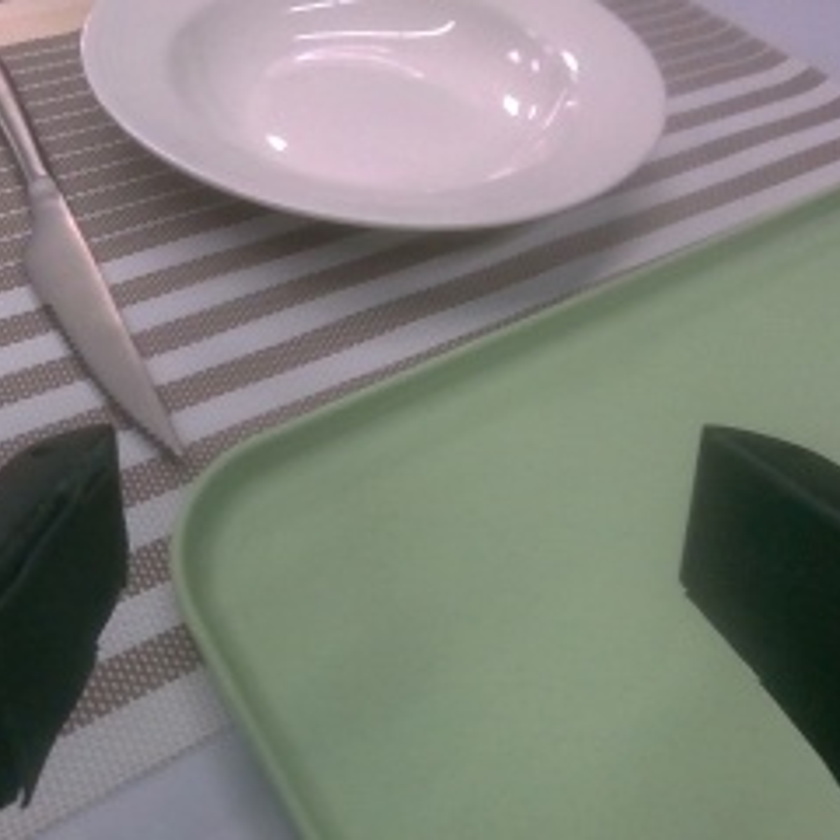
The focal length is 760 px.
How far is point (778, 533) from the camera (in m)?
0.083
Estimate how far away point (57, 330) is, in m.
0.224
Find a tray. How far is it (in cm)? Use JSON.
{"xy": [484, 687], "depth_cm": 16.9}
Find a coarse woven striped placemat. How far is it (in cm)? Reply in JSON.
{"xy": [285, 306], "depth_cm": 23.8}
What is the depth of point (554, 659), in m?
0.174
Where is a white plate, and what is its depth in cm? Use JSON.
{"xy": [425, 113], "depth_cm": 30.3}
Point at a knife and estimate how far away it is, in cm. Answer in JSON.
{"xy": [64, 271], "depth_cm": 23.5}
